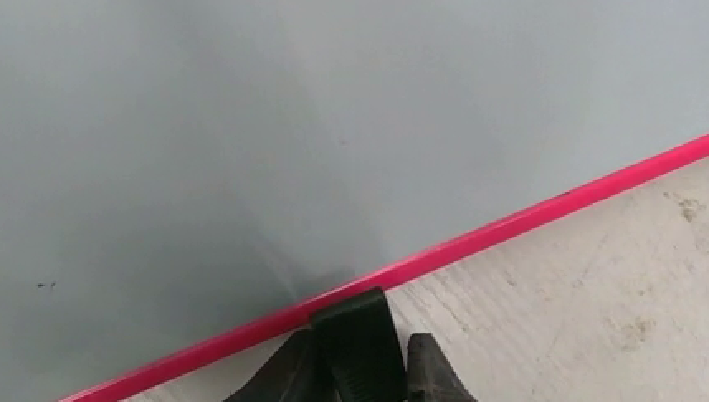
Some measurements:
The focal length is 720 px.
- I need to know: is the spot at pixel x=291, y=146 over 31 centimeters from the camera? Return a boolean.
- false
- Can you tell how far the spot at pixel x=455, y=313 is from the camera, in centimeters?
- 15.5 centimeters
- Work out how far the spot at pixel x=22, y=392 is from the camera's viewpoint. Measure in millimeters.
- 148 millimeters
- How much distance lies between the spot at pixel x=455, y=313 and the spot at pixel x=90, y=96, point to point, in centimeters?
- 8.8 centimeters
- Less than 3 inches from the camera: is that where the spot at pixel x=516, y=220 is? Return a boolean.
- false
